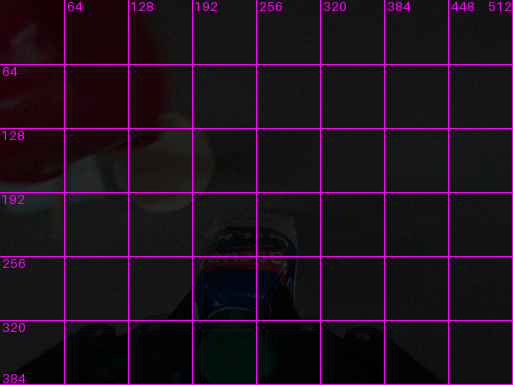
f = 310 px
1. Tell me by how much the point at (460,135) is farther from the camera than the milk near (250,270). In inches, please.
About 9.1in.
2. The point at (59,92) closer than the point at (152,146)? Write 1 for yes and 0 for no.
1
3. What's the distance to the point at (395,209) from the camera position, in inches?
About 15.3in.
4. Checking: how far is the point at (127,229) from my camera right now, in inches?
About 15.7in.
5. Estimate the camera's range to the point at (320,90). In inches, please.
About 15.3in.
